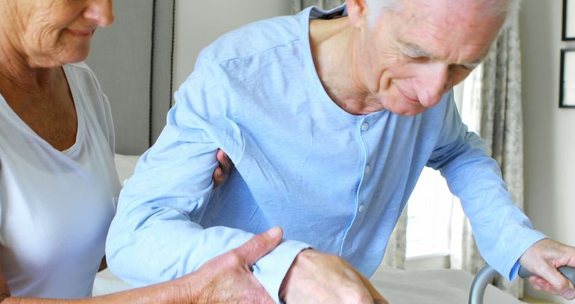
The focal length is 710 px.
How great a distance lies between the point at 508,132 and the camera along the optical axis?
16.3 feet

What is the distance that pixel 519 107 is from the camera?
4970mm

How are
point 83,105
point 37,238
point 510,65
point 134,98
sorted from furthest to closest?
point 510,65
point 134,98
point 83,105
point 37,238

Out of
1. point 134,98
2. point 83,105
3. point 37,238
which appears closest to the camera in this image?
point 37,238

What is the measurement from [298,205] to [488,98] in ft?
12.9

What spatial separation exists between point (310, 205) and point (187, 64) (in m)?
2.51

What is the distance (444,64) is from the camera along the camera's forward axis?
109 centimetres

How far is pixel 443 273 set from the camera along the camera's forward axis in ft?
8.65

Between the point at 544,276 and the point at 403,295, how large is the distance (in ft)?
2.92

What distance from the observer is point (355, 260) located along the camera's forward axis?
140 cm

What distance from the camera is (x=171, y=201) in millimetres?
1124

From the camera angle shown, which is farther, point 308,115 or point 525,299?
point 525,299

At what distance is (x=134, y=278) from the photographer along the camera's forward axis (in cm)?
109

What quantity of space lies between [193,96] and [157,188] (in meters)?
0.17

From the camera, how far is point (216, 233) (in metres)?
1.01

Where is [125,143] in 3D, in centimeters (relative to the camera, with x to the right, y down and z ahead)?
(-76, -4, 333)

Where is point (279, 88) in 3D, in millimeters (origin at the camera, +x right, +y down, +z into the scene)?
(-14, -110, 1233)

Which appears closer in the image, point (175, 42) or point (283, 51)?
point (283, 51)

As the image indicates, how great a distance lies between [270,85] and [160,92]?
2298 mm

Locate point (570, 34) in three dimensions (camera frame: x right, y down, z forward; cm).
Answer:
(190, -78, 483)

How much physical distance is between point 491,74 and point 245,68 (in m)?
3.97

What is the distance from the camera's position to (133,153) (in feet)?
11.1

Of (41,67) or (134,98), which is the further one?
(134,98)
